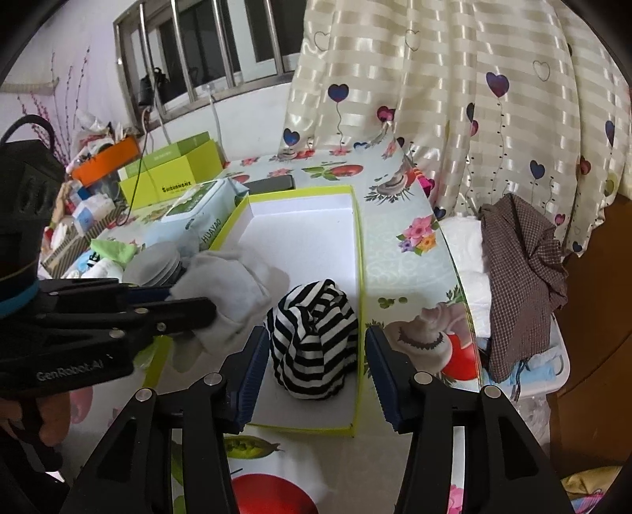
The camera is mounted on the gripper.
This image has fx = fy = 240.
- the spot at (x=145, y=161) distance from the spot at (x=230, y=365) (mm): 602
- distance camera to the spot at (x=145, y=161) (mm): 441
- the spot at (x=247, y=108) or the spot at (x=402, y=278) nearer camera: spot at (x=402, y=278)
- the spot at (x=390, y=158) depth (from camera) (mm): 392
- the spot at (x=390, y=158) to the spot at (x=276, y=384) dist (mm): 401
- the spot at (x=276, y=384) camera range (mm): 157
